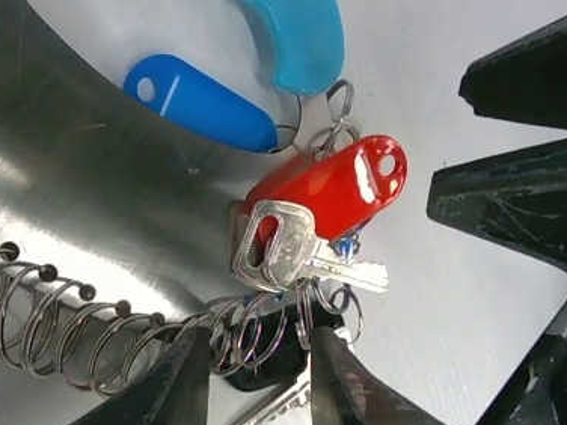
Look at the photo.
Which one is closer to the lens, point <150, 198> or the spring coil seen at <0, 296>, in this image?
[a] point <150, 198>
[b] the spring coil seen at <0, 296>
[b] the spring coil seen at <0, 296>
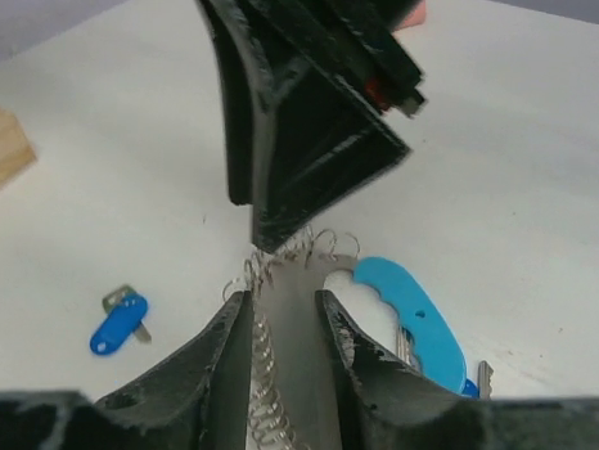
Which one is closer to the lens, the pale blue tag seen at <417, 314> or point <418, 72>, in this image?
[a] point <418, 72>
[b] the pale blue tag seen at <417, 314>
[a] point <418, 72>
